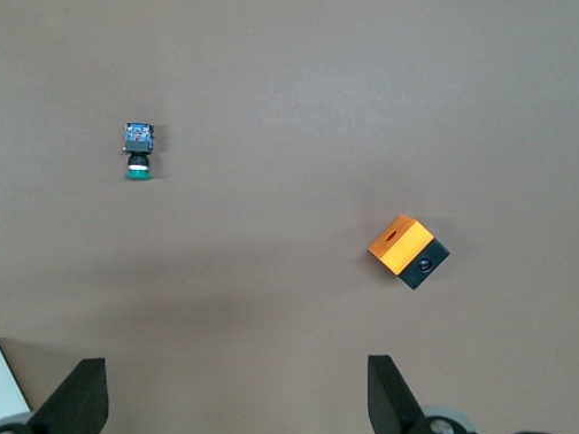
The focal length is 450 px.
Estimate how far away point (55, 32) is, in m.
0.64
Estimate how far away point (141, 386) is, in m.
0.69
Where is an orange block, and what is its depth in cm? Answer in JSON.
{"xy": [406, 238], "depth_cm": 59.4}
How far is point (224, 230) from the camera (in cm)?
66.9
